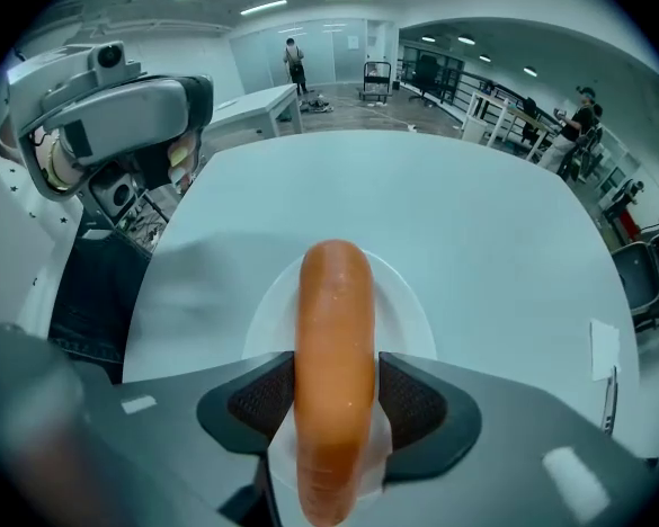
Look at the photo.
<question>Point to the sausage.</question>
<answer>(335,369)</answer>
<question>Judging from the image, how far is pixel (411,184) from pixel (317,351)? [cm] Reply in plain English.</question>
<answer>A string stretched from pixel (411,184) to pixel (317,351) would measure 21.2 centimeters.</answer>
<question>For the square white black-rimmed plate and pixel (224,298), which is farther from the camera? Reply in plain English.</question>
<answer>I'd need a view that shows the square white black-rimmed plate, and this one doesn't.</answer>
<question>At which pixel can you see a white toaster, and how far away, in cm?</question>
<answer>I can't find the white toaster in this picture.</answer>
<question>Please report the distance between the lens and the white plate. [cm] Reply in plain English.</question>
<answer>The white plate has a depth from the camera of 11.6 centimeters.</answer>
<question>What distance is pixel (427,306) from the camera at? [cm] Reply in plain English.</question>
<answer>Pixel (427,306) has a depth from the camera of 12.0 centimeters.</answer>
